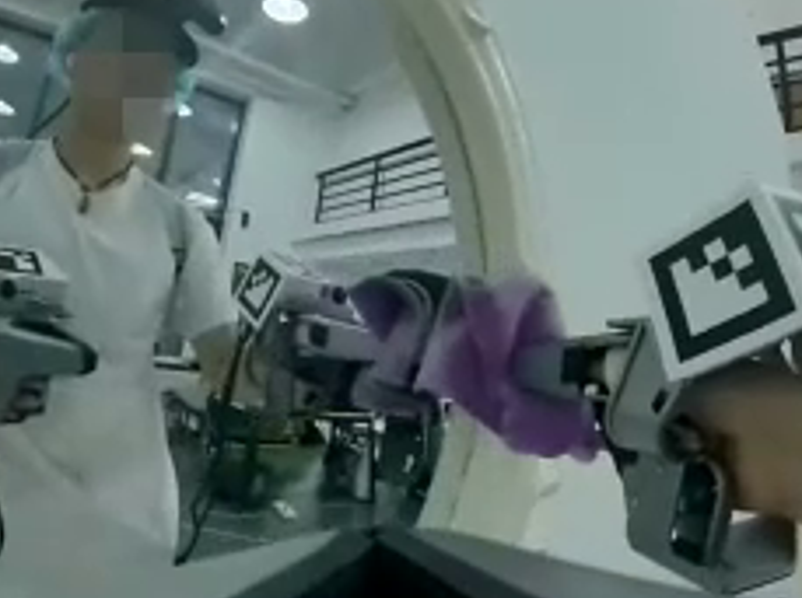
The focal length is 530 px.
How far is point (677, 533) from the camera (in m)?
0.194
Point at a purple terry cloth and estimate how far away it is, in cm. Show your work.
Position in the image: (495, 319)
Edge pixels: (468, 286), (525, 451)
Apparent size = √((525 − 468)² + (451 − 286)²) = 175 px
Physical size ≈ 10.9 cm
Distance = focal length × physical size ÷ apparent size = 530 × 10.9 ÷ 175 = 33.0 cm
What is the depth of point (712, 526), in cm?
18.5
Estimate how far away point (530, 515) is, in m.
0.397
